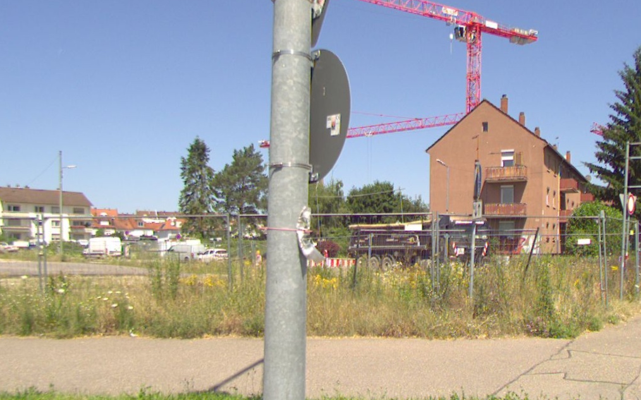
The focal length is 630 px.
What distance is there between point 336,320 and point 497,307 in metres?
2.73

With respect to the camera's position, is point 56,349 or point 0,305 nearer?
point 56,349

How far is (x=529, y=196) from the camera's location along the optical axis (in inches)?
1914

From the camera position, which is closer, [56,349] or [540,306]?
[56,349]

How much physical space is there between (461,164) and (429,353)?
44657 mm

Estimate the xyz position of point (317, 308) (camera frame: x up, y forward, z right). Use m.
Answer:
(-1.67, 10.01, -0.04)

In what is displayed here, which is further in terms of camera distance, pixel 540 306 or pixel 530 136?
pixel 530 136

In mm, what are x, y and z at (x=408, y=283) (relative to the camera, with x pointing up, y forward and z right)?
(-1576, 12197, 1753)

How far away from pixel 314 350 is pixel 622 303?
7.36 m

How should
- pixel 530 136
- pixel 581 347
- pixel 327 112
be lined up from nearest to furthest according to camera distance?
pixel 327 112 < pixel 581 347 < pixel 530 136

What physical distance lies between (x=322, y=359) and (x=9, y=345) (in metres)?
4.65

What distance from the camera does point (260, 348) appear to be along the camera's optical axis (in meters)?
8.77

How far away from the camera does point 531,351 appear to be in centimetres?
850

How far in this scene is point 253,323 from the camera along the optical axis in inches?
383

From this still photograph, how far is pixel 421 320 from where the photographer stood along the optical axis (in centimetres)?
990

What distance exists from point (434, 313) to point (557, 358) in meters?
2.45

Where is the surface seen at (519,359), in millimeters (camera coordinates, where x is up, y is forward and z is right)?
(-2005, 7942, 2616)

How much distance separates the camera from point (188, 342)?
930 cm

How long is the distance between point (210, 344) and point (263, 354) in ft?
3.56

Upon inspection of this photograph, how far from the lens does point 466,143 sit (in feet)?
169

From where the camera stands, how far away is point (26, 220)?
38.1 ft

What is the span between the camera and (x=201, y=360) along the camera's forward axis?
26.3ft

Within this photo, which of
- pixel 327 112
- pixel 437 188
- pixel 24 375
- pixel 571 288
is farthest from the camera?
pixel 437 188
